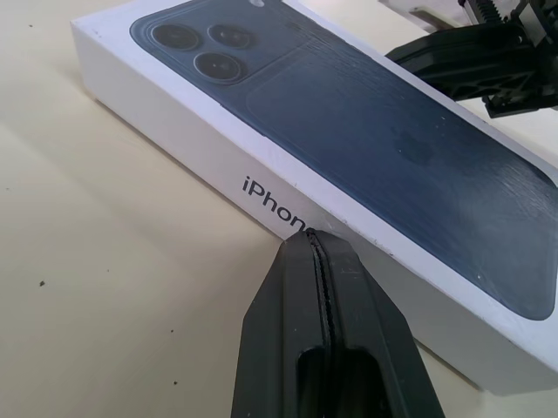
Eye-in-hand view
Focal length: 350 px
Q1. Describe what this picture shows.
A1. A white iPhone box with a dark blue phone pictured on top lies on a pale surface, with a closed black gripper in front of it and another black mechanical part behind it.

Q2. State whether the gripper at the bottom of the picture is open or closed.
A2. It is closed.

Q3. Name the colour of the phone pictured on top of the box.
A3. The phone pictured on the box is dark blue.

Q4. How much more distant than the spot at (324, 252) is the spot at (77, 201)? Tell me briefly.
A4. Close to 0.022 metres.

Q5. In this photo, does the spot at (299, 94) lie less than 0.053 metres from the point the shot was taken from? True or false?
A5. false

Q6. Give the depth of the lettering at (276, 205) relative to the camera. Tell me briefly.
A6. 0.101 metres, roughly.

